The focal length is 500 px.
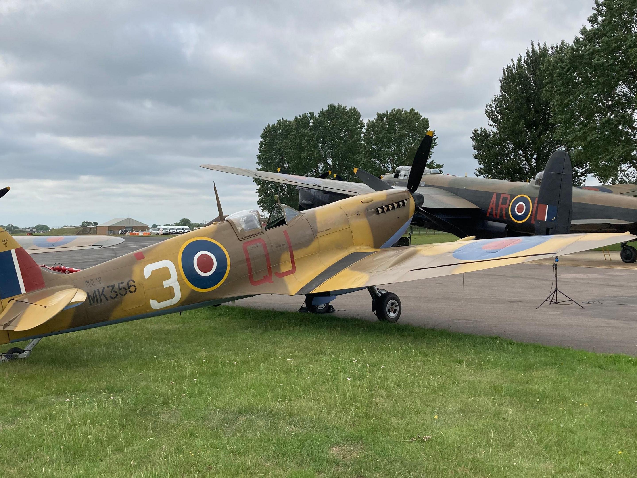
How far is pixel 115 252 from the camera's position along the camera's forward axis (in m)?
31.7

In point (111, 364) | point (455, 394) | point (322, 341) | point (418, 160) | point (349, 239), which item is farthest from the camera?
point (418, 160)

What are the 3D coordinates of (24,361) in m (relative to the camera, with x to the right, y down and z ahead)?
(-3.77, 1.57, 6.10)

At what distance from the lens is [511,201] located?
1996cm

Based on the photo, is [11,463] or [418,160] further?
[418,160]

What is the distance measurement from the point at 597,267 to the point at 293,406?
17179mm

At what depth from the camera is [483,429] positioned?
4.18m

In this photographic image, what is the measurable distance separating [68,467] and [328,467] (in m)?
1.84

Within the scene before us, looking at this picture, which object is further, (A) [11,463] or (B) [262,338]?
(B) [262,338]

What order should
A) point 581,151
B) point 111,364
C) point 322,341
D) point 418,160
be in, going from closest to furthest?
point 111,364 → point 322,341 → point 418,160 → point 581,151

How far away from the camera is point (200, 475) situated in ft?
11.1

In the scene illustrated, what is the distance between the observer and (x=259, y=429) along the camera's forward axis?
4137mm

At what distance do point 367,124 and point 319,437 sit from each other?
5985 cm

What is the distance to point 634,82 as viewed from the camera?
2919cm

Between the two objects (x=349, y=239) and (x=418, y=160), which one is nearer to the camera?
(x=349, y=239)

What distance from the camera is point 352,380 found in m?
5.43

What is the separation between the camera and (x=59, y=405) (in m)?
4.60

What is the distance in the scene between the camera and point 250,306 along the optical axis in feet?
37.0

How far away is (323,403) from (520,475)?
181 centimetres

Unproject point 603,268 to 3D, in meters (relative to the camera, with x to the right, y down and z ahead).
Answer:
(9.79, 1.04, 18.01)

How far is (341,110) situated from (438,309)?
5547cm

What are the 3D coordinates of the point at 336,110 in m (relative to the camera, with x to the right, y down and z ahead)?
(2.20, -16.18, 63.18)

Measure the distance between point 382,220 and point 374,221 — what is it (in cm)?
23
